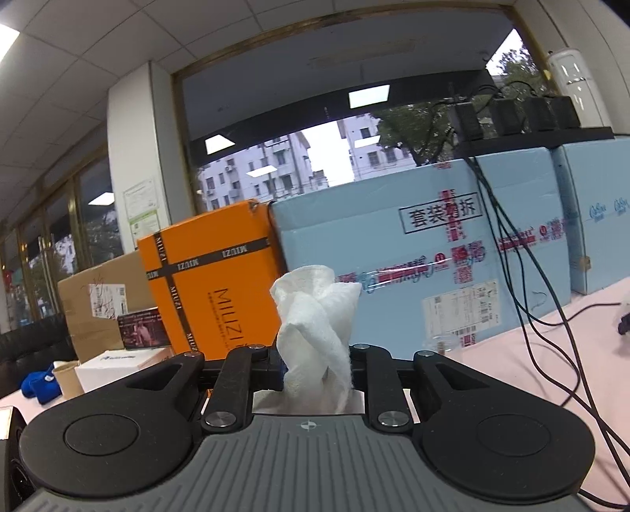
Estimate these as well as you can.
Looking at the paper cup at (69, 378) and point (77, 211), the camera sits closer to the paper cup at (69, 378).
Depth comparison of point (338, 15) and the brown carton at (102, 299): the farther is point (338, 15).
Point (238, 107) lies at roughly 3.1 meters from the camera.
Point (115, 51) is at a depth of 1.4 meters.
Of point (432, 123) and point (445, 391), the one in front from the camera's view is point (445, 391).
